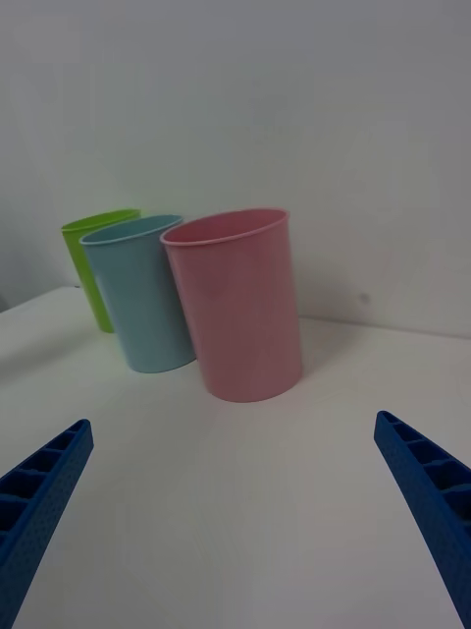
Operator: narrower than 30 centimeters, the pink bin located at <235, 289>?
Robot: Yes.
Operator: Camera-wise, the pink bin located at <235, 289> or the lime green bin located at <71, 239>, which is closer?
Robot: The pink bin.
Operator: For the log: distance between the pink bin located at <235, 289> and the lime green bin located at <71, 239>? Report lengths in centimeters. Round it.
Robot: About 46 centimeters.
